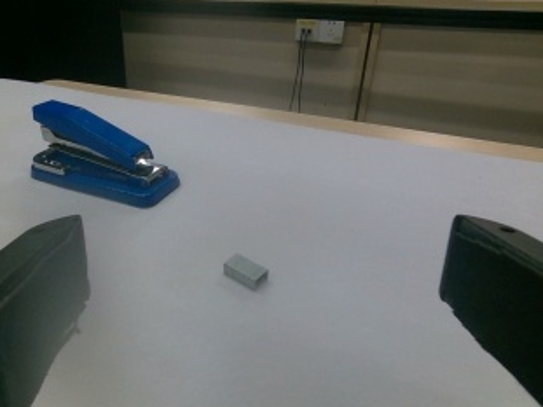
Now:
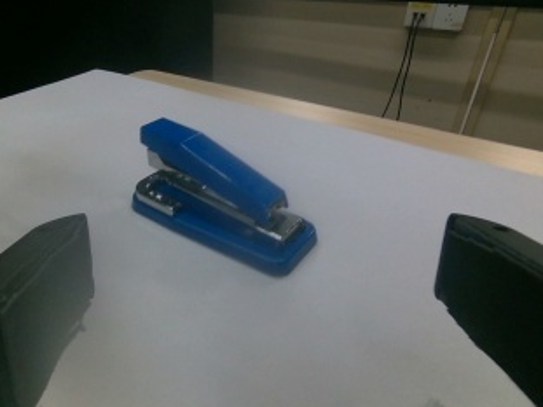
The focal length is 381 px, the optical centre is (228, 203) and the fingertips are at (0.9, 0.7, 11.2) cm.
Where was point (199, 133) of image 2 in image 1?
[83, 109]
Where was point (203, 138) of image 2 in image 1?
[86, 112]
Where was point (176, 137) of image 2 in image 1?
[62, 111]
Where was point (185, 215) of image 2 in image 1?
[75, 174]
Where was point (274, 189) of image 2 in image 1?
[139, 143]
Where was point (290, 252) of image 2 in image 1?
[155, 188]
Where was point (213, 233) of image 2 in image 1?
[95, 183]
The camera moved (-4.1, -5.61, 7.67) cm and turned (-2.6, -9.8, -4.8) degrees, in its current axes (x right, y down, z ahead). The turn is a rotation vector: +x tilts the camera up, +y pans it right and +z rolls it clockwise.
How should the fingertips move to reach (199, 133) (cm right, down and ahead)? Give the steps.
Same point in image 1: (83, 109)
Lens distortion: small
Corrected for the turn = (83, 109) rotated by (2.6, 9.8, 4.8) degrees = (161, 86)
Parallax in y = 86 − 133 = -47 px
Pixels from centre = 86 − 203 = -117 px
Depth = (focal length × move down − pixels from centre × move ahead) / parallax = (381 × (-5.61) − (-117) × 7.67) / (-47) = (-2137.41 − (-897.39)) / (-47) = -1240.02 / (-47) = 26.4 cm
Right of the camera = (x − centre x) × depth / focal length = (199 − 228) × 26.4 / 381 = -2.0 cm
Down from the camera = (y − centre y) × depth / focal length = (133 − 203) × 26.4 / 381 = -4.9 cm
From the fingertips = (right, down, depth) − fingertips = (-2.0, -4.9, 26.4) − (0.9, 0.7, 11.2) = (-2.9, -5.6, 15.2) cm
Would the fingertips close on that exact spot? no
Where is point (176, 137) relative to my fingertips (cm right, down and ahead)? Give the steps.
Same point in image 1: (62, 111)
Lens distortion: small
Corrected for the turn = (62, 111) rotated by (2.6, 9.8, 4.8) degrees = (142, 88)
Parallax in y = 88 − 137 = -49 px
Pixels from centre = 88 − 203 = -115 px
Depth = (focal length × move down − pixels from centre × move ahead) / parallax = (381 × (-5.61) − (-115) × 7.67) / (-49) = (-2137.41 − (-882.05)) / (-49) = -1255.36 / (-49) = 25.6 cm
Right of the camera = (x − centre x) × depth / focal length = (176 − 228) × 25.6 / 381 = -3.5 cm
Down from the camera = (y − centre y) × depth / focal length = (137 − 203) × 25.6 / 381 = -4.4 cm
From the fingertips = (right, down, depth) − fingertips = (-3.5, -4.4, 25.6) − (0.9, 0.7, 11.2) = (-4.4, -5.1, 14.4) cm
Would the fingertips close on that exact spot? no
